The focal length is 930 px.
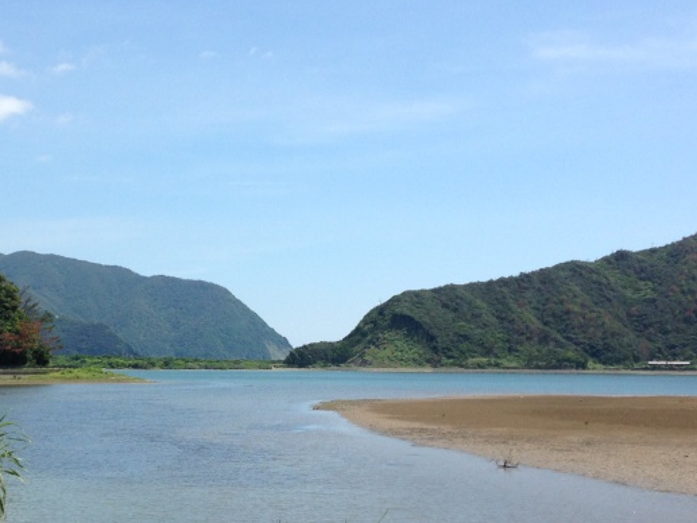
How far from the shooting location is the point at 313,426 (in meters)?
41.1

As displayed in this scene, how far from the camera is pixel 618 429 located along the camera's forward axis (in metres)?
37.4

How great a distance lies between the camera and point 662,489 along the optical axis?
21.3 metres

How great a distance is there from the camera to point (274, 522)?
52.3ft

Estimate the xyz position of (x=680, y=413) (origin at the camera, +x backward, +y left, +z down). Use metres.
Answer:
(-47.10, -16.22, 7.54)

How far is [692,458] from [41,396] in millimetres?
45446

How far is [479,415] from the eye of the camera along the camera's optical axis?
149ft

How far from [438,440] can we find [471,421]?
900 centimetres

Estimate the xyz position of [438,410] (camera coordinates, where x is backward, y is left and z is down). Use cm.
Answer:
(-5002, -479, 803)

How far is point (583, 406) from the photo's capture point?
173ft

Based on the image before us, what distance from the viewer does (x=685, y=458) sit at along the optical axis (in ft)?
88.6

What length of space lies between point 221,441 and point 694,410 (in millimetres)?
27779

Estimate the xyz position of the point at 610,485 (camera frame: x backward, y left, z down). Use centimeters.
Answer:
(-2198, -605, 525)

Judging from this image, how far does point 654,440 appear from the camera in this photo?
1292 inches

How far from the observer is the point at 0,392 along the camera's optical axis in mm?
65129

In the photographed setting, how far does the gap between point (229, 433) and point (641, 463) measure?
16.6m
